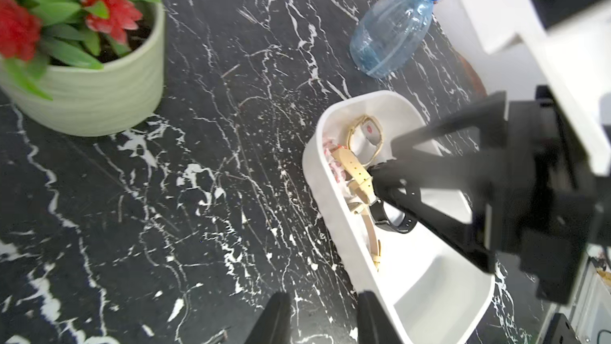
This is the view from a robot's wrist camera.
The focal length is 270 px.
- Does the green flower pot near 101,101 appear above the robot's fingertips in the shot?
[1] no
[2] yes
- [2]
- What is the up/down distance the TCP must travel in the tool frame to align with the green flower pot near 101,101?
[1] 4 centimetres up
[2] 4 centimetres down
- [1]
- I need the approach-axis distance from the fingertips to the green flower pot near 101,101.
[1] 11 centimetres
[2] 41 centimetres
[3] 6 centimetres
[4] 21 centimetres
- [1]
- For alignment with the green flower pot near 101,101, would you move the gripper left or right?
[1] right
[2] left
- [2]
